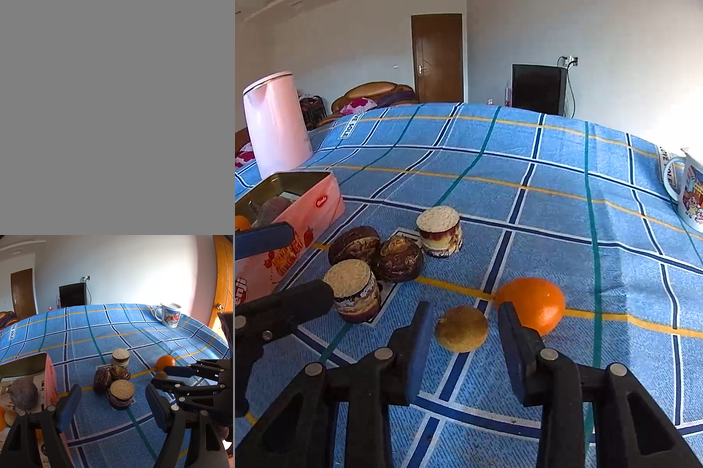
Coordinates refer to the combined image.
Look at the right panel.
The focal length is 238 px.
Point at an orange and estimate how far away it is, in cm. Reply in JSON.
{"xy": [532, 303], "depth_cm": 12.0}
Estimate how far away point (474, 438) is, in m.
0.09
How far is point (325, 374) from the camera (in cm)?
6.4
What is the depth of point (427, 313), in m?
0.11
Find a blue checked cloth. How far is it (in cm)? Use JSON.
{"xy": [576, 221], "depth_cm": 21.5}
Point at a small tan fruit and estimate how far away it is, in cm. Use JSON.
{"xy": [461, 328], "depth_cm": 11.8}
